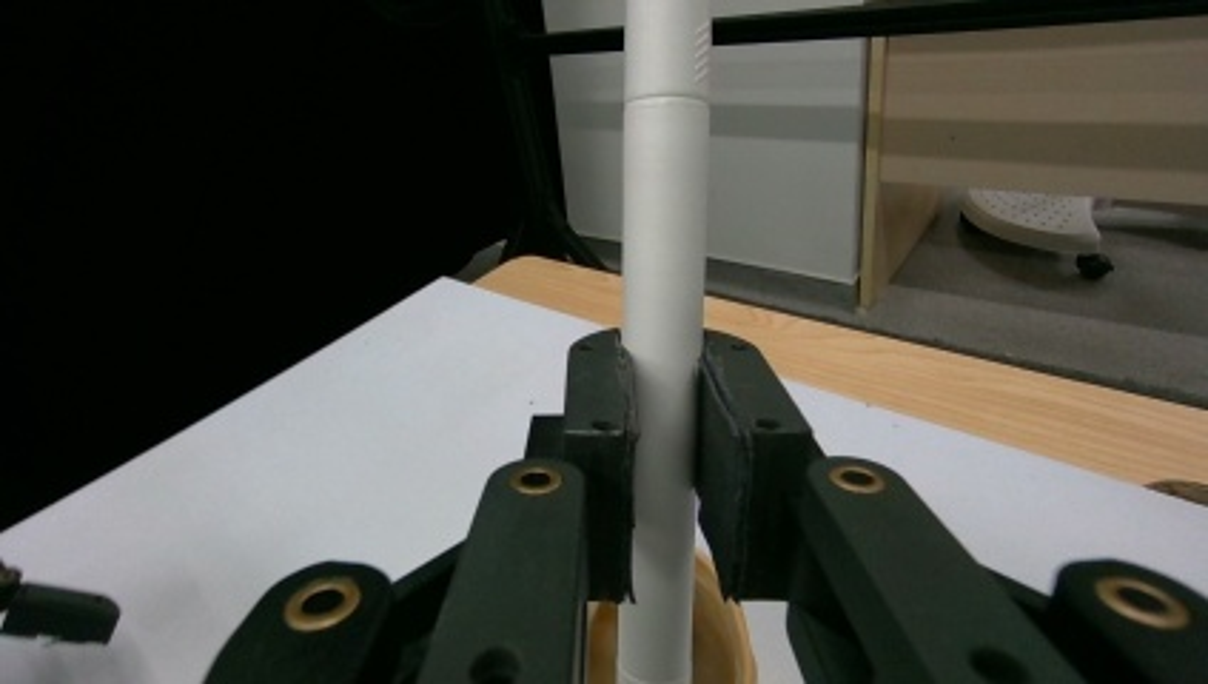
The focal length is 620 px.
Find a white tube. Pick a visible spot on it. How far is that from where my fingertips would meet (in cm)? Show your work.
Where the fingertips would meet: pixel (652, 377), depth ~ 11.2 cm
White tube: pixel (668, 41), depth ~ 8.5 cm
Ahead = object depth - fingertip depth = 8.5 - 11.2 = -2.7 cm
Right of the fingertips ~ 0.0 cm
Down from the fingertips ~ -4.8 cm
Distance = sqrt(ahead**2 + right**2 + down**2) = sqrt((-2.7)**2 + 0.0**2 + (-4.8)**2) = 5.5 cm
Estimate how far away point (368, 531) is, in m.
0.34
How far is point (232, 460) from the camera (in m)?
0.42
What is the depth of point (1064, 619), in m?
0.06
